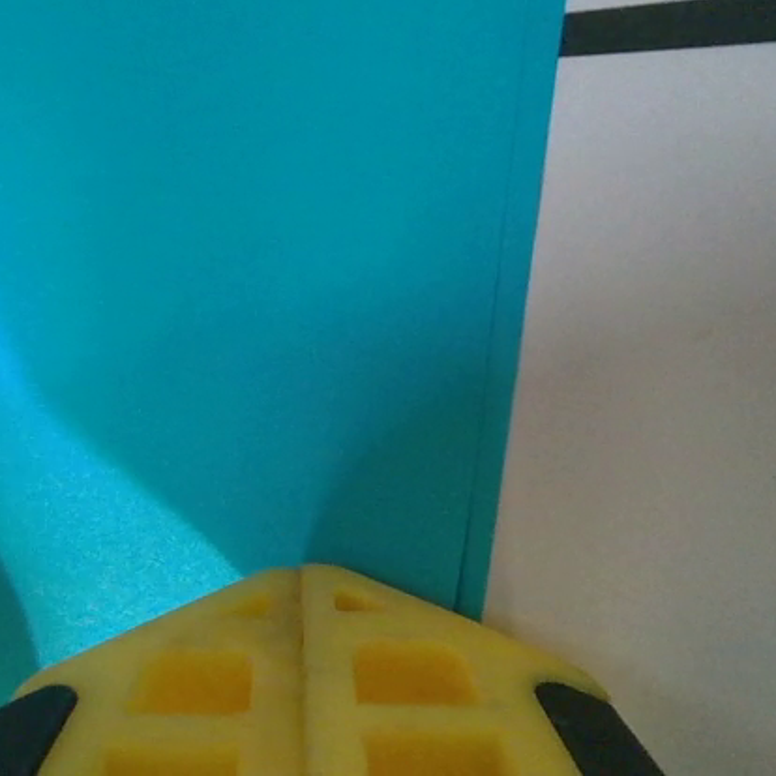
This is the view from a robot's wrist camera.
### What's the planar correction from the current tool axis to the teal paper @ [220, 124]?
Left 10 mm and up 56 mm.

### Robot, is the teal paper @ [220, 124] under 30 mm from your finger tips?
No.

